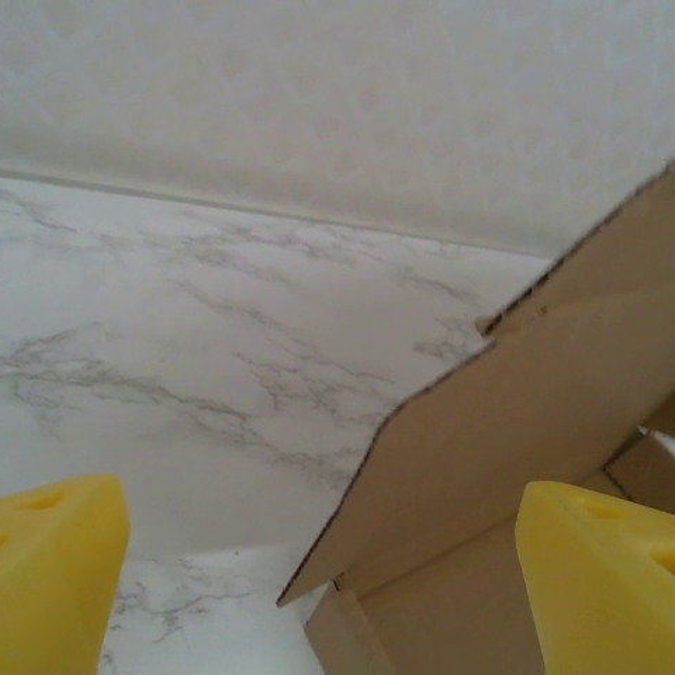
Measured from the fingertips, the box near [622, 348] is 0.13 m away.
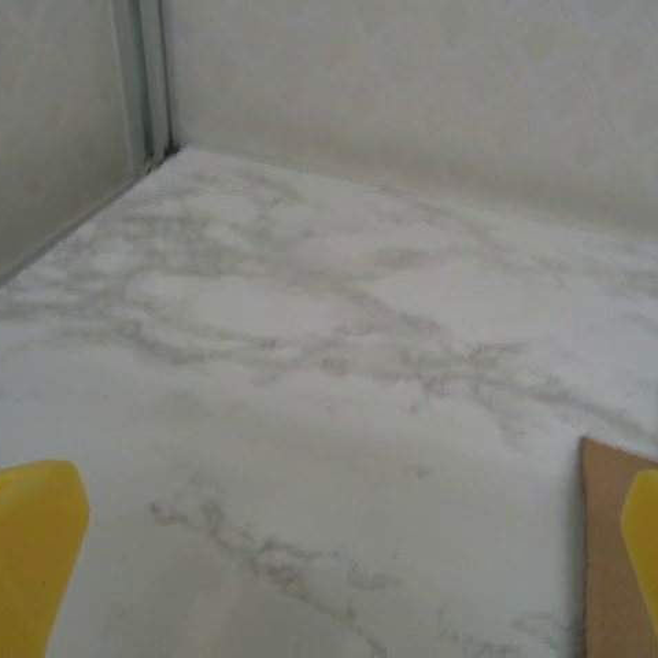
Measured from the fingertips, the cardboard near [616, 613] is 0.16 m away.
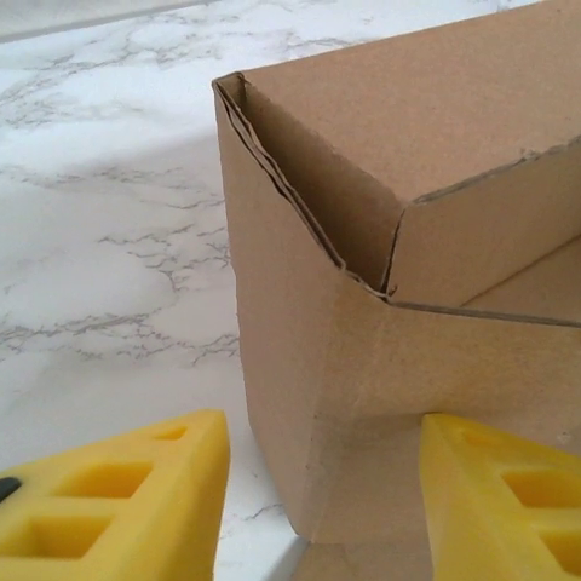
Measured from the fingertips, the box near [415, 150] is 0.06 m away.
